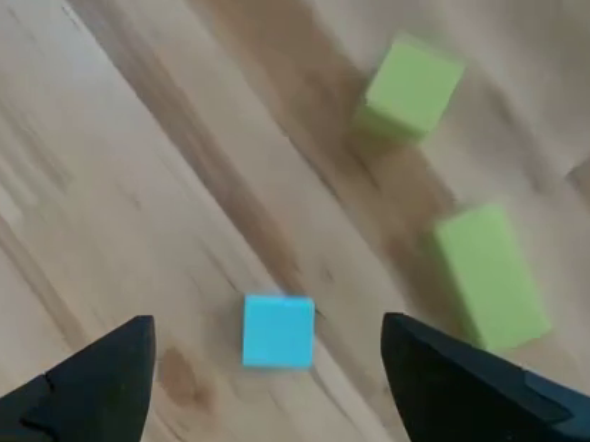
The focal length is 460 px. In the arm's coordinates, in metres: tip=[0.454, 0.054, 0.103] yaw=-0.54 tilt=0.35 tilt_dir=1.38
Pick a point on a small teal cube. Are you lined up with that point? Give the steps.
Small teal cube: pixel (277, 334)
Where the gripper would land: (281, 286)
Offset right in the image ≈ -0.002 m
Offset up in the image ≈ -0.020 m
Image right, in the arm's axes = (cos(yaw), sin(yaw)) = (cos(-0.54), sin(-0.54)) = (0.858, -0.514)
Image up, in the arm's axes = (-sin(yaw), cos(yaw)) = (0.514, 0.858)
Move = offset right * image right + offset up * image up = -0.002 * (0.858, -0.514) + (-0.020) * (0.514, 0.858) = (-0.012, -0.016) m
Goal = tip + move = (0.454, 0.054) + (-0.012, -0.016) = (0.442, 0.038) m
Distance to move = sqrt((-0.012)^2 + (-0.016)^2) = 0.02000 m
Lined up (within 0.02 m)? 0.02000 >= 0.02, so no
